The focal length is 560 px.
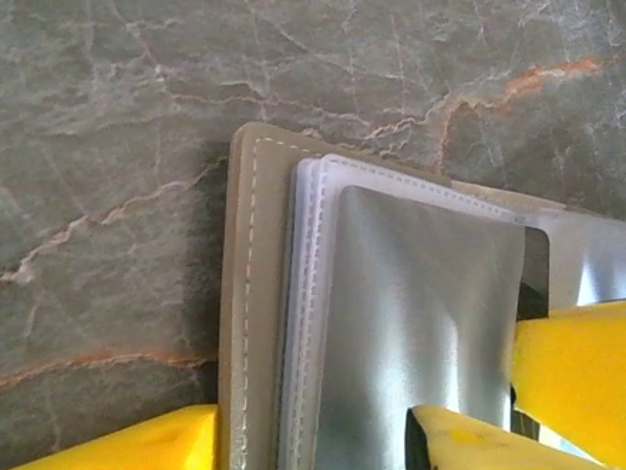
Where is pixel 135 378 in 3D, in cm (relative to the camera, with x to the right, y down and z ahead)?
(-2.8, 2.3, 8.9)

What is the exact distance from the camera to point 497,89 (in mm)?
147

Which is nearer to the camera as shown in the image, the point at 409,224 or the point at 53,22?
the point at 53,22

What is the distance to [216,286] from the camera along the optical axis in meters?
0.098

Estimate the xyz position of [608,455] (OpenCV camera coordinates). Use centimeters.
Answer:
(5.3, 3.9, 9.9)

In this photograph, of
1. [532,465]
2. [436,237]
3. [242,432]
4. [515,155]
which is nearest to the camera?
[532,465]

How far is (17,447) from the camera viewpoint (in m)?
0.079

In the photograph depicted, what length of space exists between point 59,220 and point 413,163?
7.6 cm

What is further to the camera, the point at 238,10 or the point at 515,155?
the point at 515,155

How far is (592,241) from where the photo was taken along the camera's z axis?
146mm

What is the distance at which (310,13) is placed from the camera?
4.47 inches

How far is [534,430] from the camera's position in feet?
0.388

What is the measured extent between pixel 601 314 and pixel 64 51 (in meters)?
0.107

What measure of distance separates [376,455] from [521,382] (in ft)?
0.119

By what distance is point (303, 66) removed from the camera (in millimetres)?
112

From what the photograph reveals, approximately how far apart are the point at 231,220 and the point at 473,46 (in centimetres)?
8.5

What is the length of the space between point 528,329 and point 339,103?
0.062 m

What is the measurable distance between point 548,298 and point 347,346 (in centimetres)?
5.8

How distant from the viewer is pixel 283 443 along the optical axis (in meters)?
0.095

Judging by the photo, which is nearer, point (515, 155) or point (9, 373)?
point (9, 373)

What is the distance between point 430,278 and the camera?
0.111 metres

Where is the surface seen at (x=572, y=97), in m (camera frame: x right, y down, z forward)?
(0.078, -0.041, 0.167)

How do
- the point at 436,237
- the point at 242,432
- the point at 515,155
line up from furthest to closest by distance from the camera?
1. the point at 515,155
2. the point at 436,237
3. the point at 242,432
